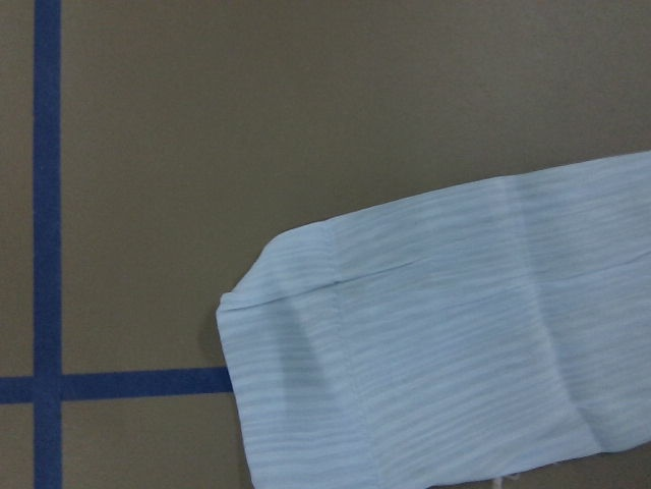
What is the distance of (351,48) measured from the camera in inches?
7.93

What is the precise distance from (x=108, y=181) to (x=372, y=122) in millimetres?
109

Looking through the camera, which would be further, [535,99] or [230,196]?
[535,99]

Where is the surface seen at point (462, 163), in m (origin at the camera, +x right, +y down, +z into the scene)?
(0.059, -0.036, 0.206)

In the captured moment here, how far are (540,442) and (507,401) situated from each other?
0.023 meters

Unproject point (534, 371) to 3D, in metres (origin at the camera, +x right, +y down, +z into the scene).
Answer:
(0.089, 0.053, 0.201)

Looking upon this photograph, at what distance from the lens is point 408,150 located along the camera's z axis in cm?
20.2

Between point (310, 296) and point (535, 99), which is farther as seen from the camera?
point (535, 99)

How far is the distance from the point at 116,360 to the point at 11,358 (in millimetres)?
37

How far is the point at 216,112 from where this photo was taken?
7.55 inches

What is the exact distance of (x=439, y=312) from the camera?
0.646ft

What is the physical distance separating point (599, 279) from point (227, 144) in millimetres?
171

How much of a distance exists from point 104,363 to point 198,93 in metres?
0.112

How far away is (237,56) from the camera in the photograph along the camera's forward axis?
0.638ft

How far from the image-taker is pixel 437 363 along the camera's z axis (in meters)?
0.195

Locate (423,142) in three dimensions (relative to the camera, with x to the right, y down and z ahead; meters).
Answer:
(0.042, -0.045, 0.204)

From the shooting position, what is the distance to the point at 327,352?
0.618 ft

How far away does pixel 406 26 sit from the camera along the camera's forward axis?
0.675ft

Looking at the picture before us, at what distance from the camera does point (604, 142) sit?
216mm

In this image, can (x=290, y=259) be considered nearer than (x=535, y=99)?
Yes

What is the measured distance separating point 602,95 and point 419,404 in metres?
0.163
